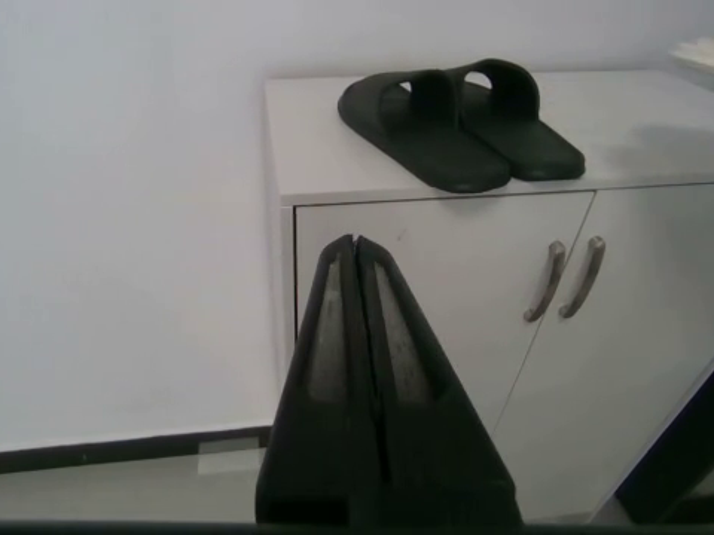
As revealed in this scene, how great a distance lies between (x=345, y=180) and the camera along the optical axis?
12.23 inches

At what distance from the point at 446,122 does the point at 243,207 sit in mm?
296

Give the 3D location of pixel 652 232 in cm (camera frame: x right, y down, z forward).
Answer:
(22.7, -2.7, 39.2)

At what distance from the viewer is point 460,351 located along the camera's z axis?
43.4cm

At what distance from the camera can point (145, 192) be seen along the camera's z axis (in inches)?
21.22

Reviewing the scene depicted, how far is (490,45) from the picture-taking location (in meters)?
0.54

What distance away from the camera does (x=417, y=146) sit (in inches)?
12.96

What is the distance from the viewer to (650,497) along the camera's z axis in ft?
2.52

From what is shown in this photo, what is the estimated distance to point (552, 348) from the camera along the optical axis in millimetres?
458

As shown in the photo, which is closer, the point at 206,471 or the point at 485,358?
the point at 485,358

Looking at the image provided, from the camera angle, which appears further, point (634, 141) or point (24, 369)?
point (24, 369)

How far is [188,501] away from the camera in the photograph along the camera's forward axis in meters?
0.78

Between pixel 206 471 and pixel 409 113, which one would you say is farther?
pixel 206 471

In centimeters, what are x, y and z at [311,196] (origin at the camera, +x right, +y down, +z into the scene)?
(-2.9, -4.4, 29.8)

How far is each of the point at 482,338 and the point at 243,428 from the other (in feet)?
1.81

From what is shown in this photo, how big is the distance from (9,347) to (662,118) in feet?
2.65

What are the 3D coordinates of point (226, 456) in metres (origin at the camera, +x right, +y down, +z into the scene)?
(-0.231, 0.335, 0.833)

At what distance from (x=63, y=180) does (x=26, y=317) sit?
0.710 feet

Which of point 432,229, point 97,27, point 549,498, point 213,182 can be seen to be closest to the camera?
point 432,229

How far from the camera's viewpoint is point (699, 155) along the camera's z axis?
394 mm

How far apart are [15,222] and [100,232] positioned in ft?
0.30

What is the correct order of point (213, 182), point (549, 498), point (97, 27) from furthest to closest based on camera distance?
point (549, 498)
point (213, 182)
point (97, 27)

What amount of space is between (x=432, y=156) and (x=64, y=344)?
23.02 inches
